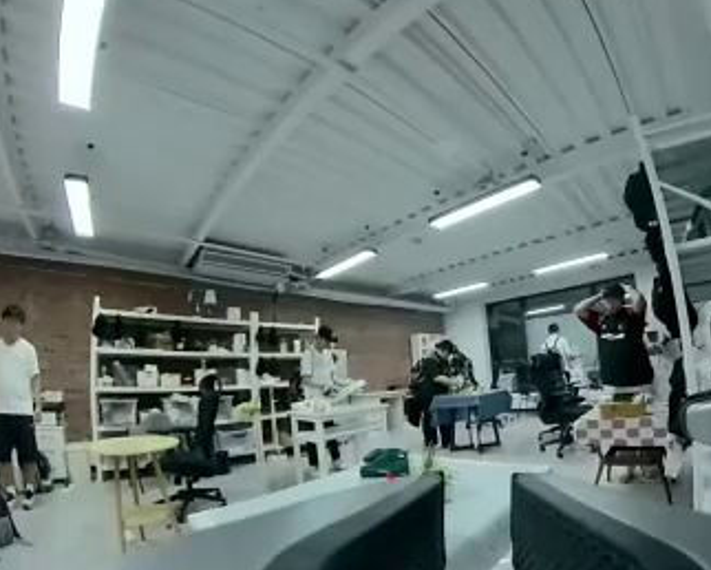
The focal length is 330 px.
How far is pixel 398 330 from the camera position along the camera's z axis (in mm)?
5950

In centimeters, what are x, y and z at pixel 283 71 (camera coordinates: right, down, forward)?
(-51.2, -130.4, 200.4)

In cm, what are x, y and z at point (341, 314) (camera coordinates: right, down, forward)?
(-23.9, 47.9, 556.1)

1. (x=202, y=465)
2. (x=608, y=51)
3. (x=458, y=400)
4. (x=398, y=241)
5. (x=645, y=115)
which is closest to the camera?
(x=608, y=51)

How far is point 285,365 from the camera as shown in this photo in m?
4.85

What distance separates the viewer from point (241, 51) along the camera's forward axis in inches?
72.80

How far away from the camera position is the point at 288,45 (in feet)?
5.79

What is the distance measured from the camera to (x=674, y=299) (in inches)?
30.17

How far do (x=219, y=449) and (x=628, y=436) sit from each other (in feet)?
14.26

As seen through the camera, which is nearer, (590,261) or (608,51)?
(608,51)

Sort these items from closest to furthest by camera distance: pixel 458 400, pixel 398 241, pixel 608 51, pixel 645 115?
pixel 608 51 < pixel 645 115 < pixel 458 400 < pixel 398 241

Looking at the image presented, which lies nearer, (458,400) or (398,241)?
(458,400)

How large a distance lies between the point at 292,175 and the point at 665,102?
10.372 feet

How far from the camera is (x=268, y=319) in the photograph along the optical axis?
5059 millimetres

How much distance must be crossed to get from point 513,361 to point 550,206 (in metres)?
2.47

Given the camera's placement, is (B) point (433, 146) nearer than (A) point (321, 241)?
Yes

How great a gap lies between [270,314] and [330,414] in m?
2.60

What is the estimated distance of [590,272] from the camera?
397.8 centimetres

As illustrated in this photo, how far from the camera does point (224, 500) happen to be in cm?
266.3

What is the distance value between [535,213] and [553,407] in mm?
2265

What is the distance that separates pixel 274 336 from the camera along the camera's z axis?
475.2 cm

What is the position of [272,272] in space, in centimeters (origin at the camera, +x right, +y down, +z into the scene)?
(-113.7, -17.0, 480.6)

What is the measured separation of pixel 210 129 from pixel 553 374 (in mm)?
3935
